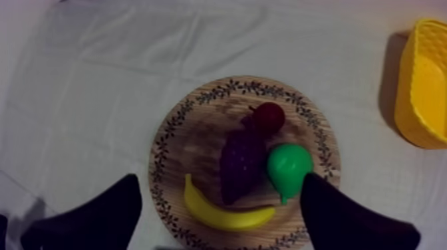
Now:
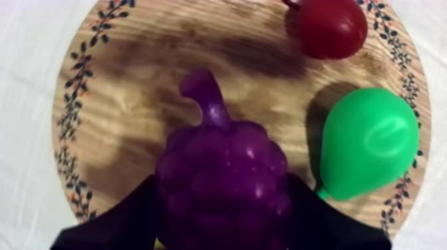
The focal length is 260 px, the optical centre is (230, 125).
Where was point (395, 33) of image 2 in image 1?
[309, 110]
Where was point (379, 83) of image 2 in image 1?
[301, 138]
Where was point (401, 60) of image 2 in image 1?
[313, 123]
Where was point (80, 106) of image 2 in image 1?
[163, 166]
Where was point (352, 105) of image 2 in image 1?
[275, 151]
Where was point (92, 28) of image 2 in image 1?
[165, 130]
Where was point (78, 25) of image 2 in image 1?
[157, 128]
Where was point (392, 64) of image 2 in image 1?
[308, 127]
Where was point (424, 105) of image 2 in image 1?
[331, 143]
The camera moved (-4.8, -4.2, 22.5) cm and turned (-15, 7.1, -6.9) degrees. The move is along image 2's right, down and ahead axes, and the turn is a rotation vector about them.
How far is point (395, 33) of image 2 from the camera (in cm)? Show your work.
Same point in image 1: (309, 110)
Lens distortion: too large to triangulate
Depth by eye ≈ 16.6 cm
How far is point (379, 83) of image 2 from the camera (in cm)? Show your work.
Same point in image 1: (301, 138)
Lens distortion: too large to triangulate
Depth by eye ≈ 17.2 cm
